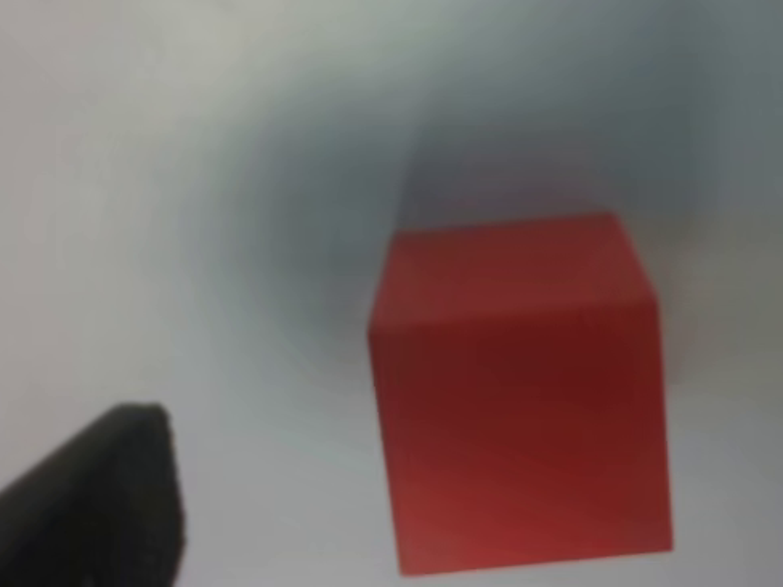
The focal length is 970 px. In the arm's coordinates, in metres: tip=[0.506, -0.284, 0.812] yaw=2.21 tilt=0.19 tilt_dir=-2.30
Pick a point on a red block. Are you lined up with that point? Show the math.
Red block: at (517, 345)
Where the gripper would land: (502, 409)
Error right in the image ≈ 0.002 m
Error up in the image ≈ 0.008 m
Image right, in the arm's axes = (cos(yaw), sin(yaw)) = (cos(2.21), sin(2.21)) = (-0.597, 0.803)
Image up, in the arm's axes = (-sin(yaw), cos(yaw)) = (-0.803, -0.597)
Move = error right * image right + error up * image up = 0.002 * (-0.597, 0.803) + 0.008 * (-0.803, -0.597) = (-0.008, -0.003) m
New position = tip + move = (0.506, -0.284) + (-0.008, -0.003) = (0.498, -0.287) m
Distance to move = sqrt((-0.008)^2 + (-0.003)^2) = 0.009 m
Lined up (within 0.02 m)? 0.009 < 0.02, so yes
